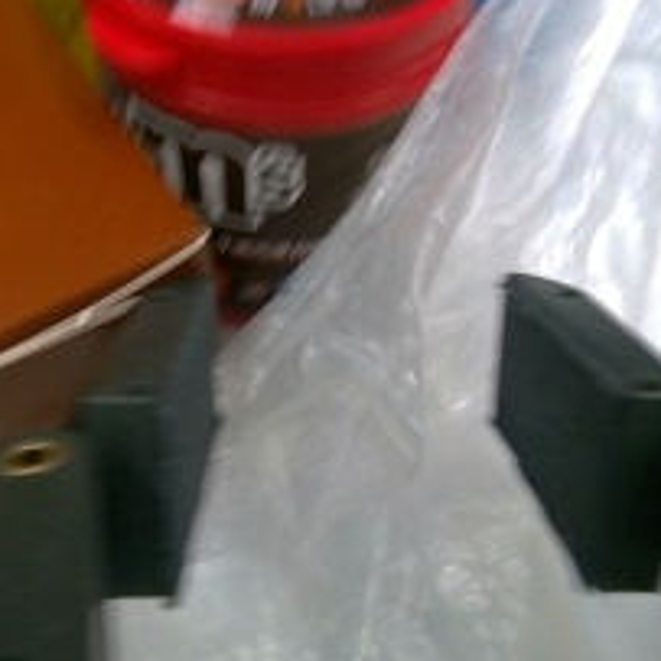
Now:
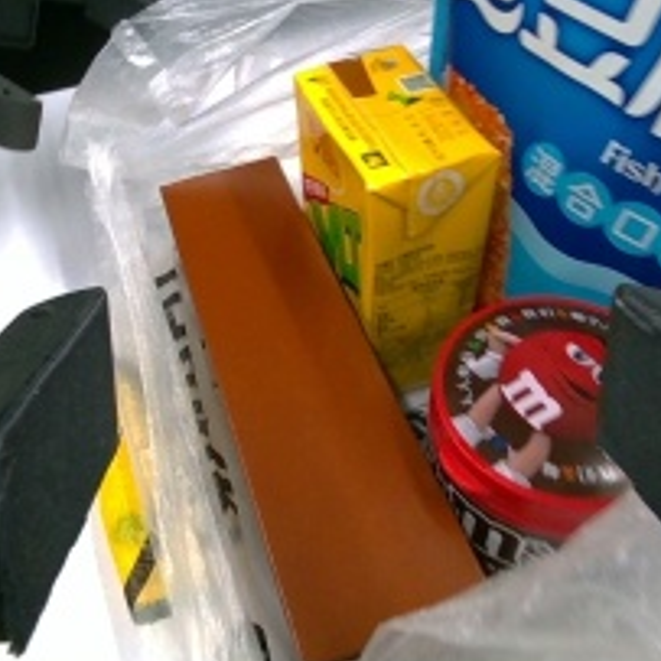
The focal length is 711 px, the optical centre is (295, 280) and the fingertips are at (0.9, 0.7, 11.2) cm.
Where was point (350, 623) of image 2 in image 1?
out of view
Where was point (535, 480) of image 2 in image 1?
[238, 20]
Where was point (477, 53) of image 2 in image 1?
out of view
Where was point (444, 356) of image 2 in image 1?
out of view
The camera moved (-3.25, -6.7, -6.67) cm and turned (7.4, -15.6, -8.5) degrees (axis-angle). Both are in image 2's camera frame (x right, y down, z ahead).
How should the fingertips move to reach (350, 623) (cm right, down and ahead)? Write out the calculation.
Match in image 1: out of view, so can't triangulate
Depth ≈ 16.4 cm
Right of the camera = (x − centre x) × depth ÷ focal length = (350 − 295) × 16.4 ÷ 711 = 1.3 cm
Down from the camera = (y − centre y) × depth ÷ focal length = (623 − 280) × 16.4 ÷ 711 = 7.9 cm
From the fingertips = (right, down, depth) − fingertips = (1.3, 7.9, 16.4) − (0.9, 0.7, 11.2) = (0.4, 7.2, 5.2) cm
Between the fingers? no
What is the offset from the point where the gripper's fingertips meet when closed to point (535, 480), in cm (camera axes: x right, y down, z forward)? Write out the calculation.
Match in image 1: (238, 20)
Lens distortion: small
With the camera's turn undone = (238, 20) rotated by (-7.4, 15.6, 8.5) degrees = (464, 125)
Parallax in y = 125 − 480 = -355 px
Pixels from centre = 125 − 280 = -155 px
Depth = (focal length × move down − pixels from centre × move ahead) ÷ parallax = (711 × (-6.7) − (-155) × (-6.67)) ÷ (-355) = (-4763.7 − 1033.85) ÷ (-355) = -5797.55 ÷ (-355) = 16.3 cm
Right of the camera = (x − centre x) × depth ÷ focal length = (535 − 295) × 16.3 ÷ 711 = 5.5 cm
Down from the camera = (y − centre y) × depth ÷ focal length = (480 − 280) × 16.3 ÷ 711 = 4.6 cm
From the fingertips = (right, down, depth) − fingertips = (5.5, 4.6, 16.3) − (0.9, 0.7, 11.2) = (4.6, 3.9, 5.1) cm
Between the fingers? no
